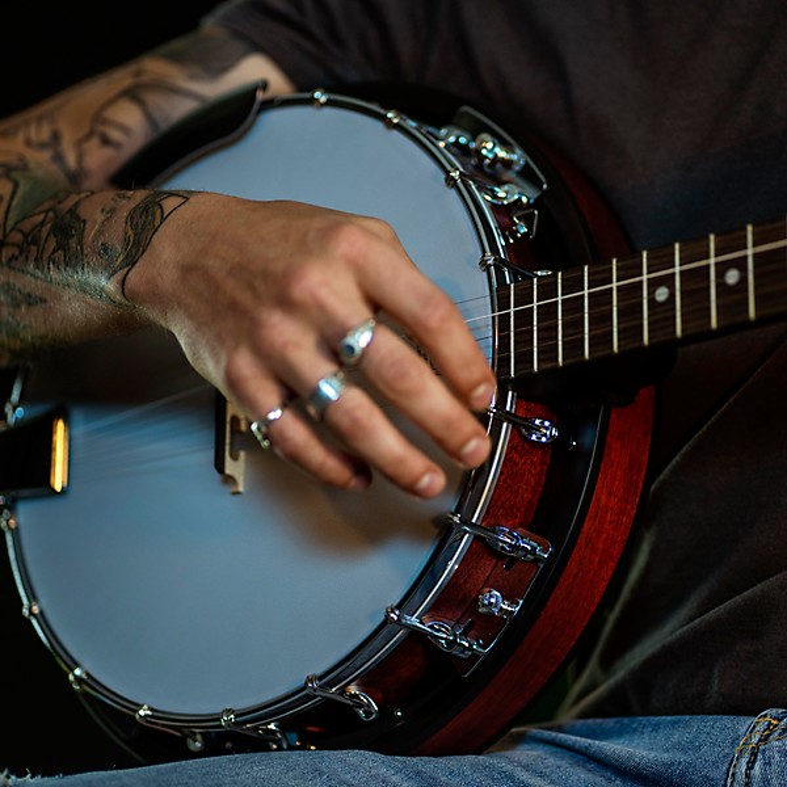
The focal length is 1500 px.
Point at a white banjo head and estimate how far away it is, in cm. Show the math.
Position in the image: (167, 500)
Endpoints: (135, 705), (382, 122)
Span in the image = √((382 - 135)² + (705 - 122)²) = 633 px
True span ≈ 29.3 cm
Depth = focal length × true span / span in the image = 1500 × 29.3 / 633 = 69.4 cm
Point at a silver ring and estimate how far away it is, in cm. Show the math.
Position in the image: (325, 394)
Endpoints: (308, 413), (343, 373)
Span in the image = √((343 - 308)² + (413 - 373)²) = 53 px
True span ≈ 2.0 cm
Depth = focal length × true span / span in the image = 1500 × 2.0 / 53 = 56.6 cm
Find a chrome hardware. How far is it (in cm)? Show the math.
Position in the image: (503, 539)
Endpoints: (446, 517), (547, 556)
Span in the image = √((547 - 446)² + (556 - 517)²) = 108 px
True span ≈ 4.3 cm
Depth = focal length × true span / span in the image = 1500 × 4.3 / 108 = 59.7 cm
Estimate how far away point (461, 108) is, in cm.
72.5
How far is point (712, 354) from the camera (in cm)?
68.4
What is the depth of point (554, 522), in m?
0.624
